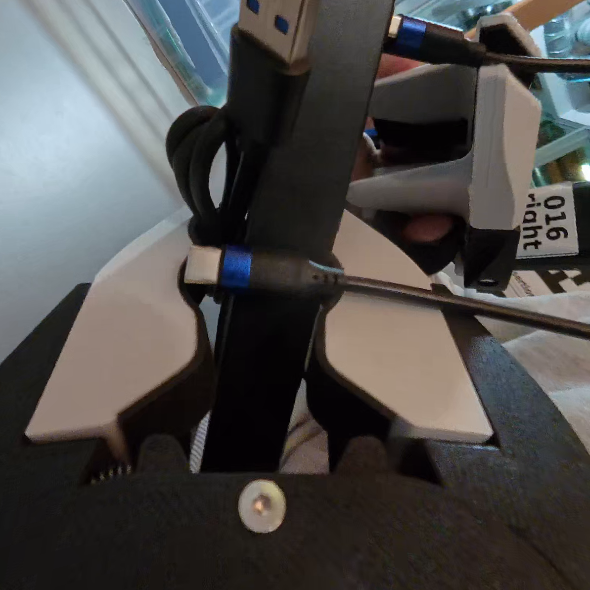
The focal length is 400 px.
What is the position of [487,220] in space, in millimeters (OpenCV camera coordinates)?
(62, -26, 132)

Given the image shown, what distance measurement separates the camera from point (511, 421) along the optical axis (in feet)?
0.23

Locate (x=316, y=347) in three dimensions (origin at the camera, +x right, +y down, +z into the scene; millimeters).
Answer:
(4, 9, 79)

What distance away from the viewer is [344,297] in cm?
9.1

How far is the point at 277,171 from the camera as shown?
84mm

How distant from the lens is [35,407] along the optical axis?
6.7cm

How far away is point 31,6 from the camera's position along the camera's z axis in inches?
7.07

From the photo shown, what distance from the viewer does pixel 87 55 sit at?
0.685ft

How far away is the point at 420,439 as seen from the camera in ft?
0.22

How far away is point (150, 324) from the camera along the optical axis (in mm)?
81

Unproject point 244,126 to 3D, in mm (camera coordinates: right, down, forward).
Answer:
(-11, -35, 77)

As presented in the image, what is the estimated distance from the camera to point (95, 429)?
65 mm

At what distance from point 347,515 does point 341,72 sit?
3.02 inches
